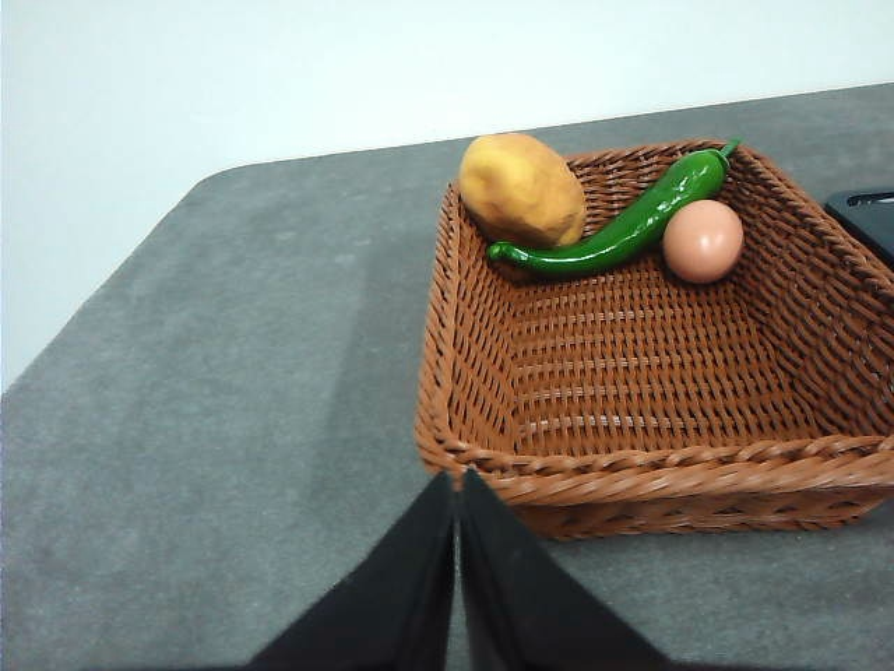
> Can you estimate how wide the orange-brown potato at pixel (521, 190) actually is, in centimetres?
7.5
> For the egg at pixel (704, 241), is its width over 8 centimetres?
nope
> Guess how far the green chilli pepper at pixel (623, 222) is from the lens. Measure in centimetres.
38.7
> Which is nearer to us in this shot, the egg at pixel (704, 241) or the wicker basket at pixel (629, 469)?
wicker basket
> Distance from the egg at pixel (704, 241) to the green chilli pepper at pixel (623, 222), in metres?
0.055
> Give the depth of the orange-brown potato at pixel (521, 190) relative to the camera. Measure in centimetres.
35.2
